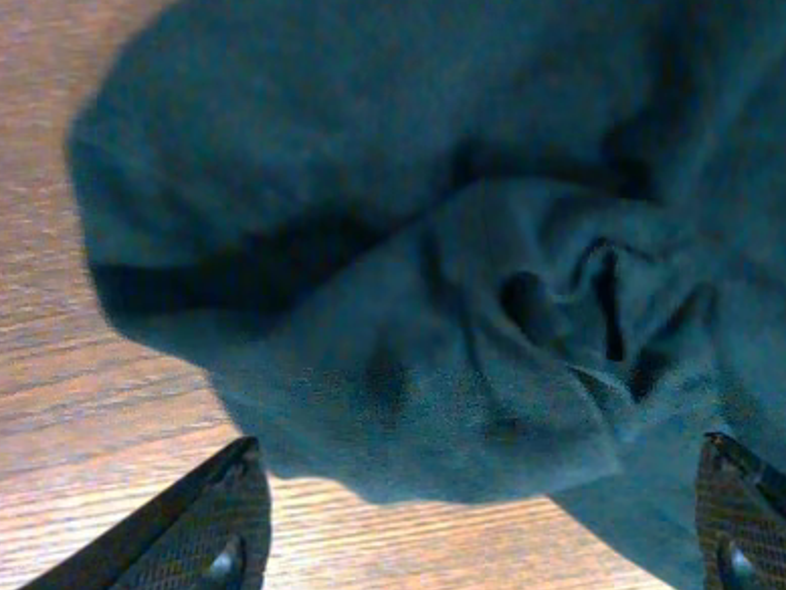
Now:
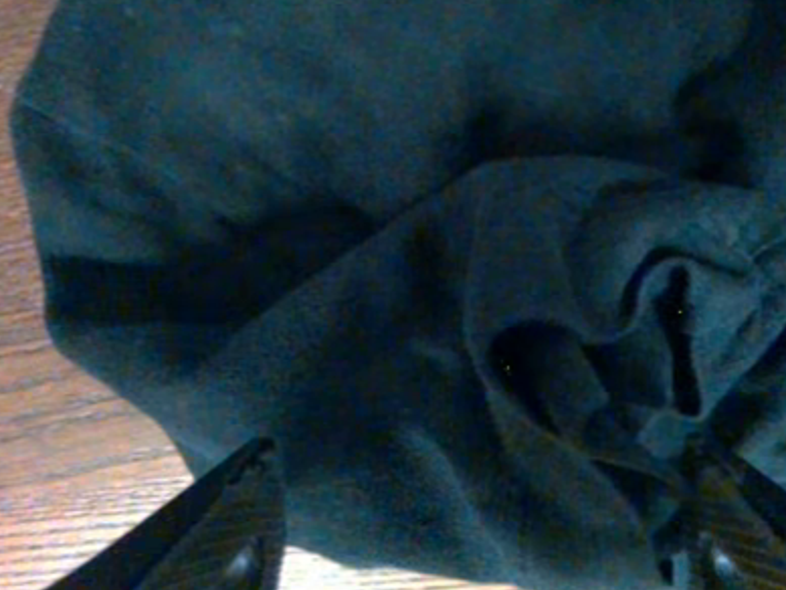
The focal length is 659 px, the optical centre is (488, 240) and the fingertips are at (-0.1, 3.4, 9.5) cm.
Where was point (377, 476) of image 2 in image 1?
[398, 420]
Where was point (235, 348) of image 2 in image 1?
[286, 326]
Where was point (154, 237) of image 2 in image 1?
[188, 247]
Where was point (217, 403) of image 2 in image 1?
[269, 370]
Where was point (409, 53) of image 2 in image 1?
[406, 105]
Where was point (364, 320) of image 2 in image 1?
[381, 305]
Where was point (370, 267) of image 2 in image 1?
[384, 266]
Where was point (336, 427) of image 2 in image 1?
[363, 386]
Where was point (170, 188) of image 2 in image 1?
[204, 208]
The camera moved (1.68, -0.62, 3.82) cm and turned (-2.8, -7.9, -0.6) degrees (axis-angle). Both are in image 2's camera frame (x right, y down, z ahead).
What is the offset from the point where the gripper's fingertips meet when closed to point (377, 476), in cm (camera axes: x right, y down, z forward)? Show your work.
Same point in image 1: (398, 420)
Lens distortion: small
Without the rotation = (398, 420) rotated by (2.8, 7.9, 0.6) degrees = (488, 384)
Parallax in x = 488 − 377 = 111 px
Pixels from centre = 488 − 488 = 0 px
Depth = (focal length × move right − pixels from centre × move ahead) / parallax = (659 × 1.68 − 0 × 3.82) / 111 = (1107.12 − 0) / 111 = 1107.12 / 111 = 10.0 cm
Right of the camera = (x − centre x) × depth / focal length = (377 − 488) × 10.0 / 659 = -1.7 cm
Down from the camera = (y − centre y) × depth / focal length = (476 − 240) × 10.0 / 659 = 3.6 cm
From the fingertips = (right, down, depth) − fingertips = (-1.7, 3.6, 10.0) − (-0.1, 3.4, 9.5) = (-1.6, 0.2, 0.5) cm
Between the fingers? yes
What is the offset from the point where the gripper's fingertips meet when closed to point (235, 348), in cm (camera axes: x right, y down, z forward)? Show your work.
Same point in image 1: (286, 326)
Lens distortion: small
Without the rotation = (286, 326) rotated by (2.8, 7.9, 0.6) degrees = (382, 290)
Parallax in x = 382 − 235 = 147 px
Pixels from centre = 382 − 488 = -106 px
Depth = (focal length × move right − pixels from centre × move ahead) / parallax = (659 × 1.68 − (-106) × 3.82) / 147 = (1107.12 − (-404.92)) / 147 = 1512.04 / 147 = 10.3 cm
Right of the camera = (x − centre x) × depth / focal length = (235 − 488) × 10.3 / 659 = -4.0 cm
Down from the camera = (y − centre y) × depth / focal length = (348 − 240) × 10.3 / 659 = 1.7 cm
From the fingertips = (right, down, depth) − fingertips = (-4.0, 1.7, 10.3) − (-0.1, 3.4, 9.5) = (-3.9, -1.7, 0.8) cm
Between the fingers? maybe
